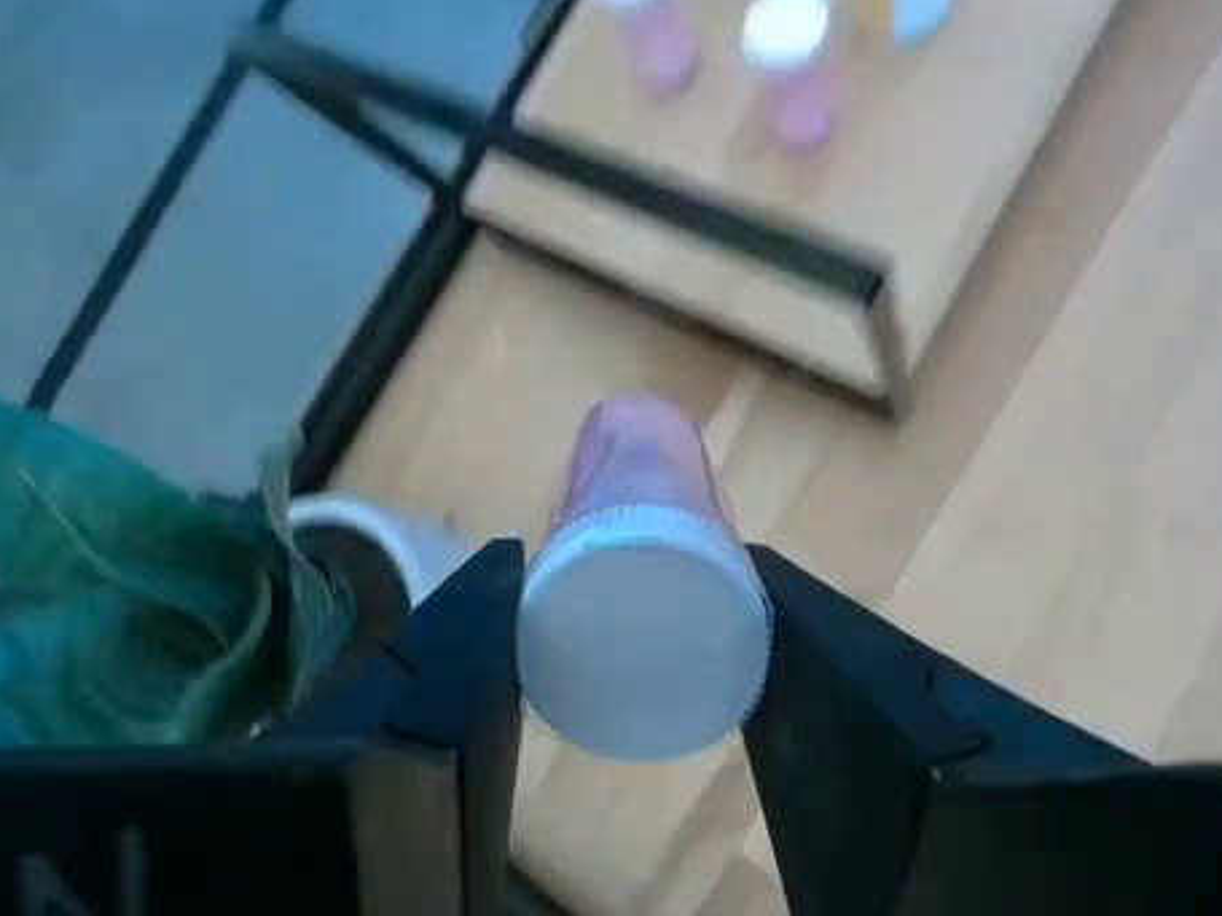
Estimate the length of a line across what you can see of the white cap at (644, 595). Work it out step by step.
Physical size ≈ 2.6 cm
Edge pixels: (644, 506), (644, 758)
Size in the image = 758 - 506 = 252 px
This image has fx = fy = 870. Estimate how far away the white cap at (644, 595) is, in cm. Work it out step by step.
Depth = focal length · physical size / size in the image = 870 · 2.6 / 252 = 9.0 cm
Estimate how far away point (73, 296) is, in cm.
180.8
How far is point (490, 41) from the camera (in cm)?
155.6
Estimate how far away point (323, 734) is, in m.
0.061
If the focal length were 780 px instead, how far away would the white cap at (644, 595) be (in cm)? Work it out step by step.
Depth = focal length · physical size / size in the image = 780 · 2.6 / 252 = 8.0 cm
